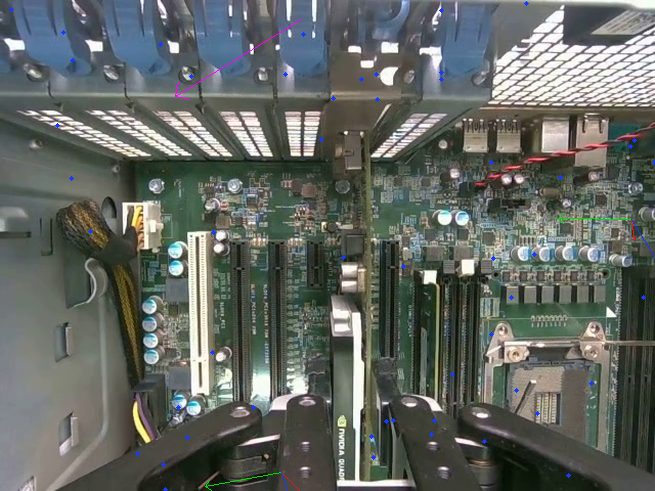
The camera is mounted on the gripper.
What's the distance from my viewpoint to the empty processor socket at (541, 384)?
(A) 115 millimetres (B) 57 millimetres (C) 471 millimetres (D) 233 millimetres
D
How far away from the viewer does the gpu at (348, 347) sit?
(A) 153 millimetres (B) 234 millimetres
A
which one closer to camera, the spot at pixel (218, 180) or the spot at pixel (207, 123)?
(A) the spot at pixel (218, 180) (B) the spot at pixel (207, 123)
B
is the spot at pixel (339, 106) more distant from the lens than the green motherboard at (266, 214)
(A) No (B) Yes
A
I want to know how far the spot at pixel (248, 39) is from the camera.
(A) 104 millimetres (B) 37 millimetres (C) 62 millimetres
A
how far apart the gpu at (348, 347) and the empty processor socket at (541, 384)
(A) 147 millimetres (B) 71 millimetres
A
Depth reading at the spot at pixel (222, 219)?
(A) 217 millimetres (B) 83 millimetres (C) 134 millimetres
A
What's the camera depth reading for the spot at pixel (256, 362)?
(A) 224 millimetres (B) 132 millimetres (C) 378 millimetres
A
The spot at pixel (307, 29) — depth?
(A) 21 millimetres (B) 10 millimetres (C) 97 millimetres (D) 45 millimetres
C
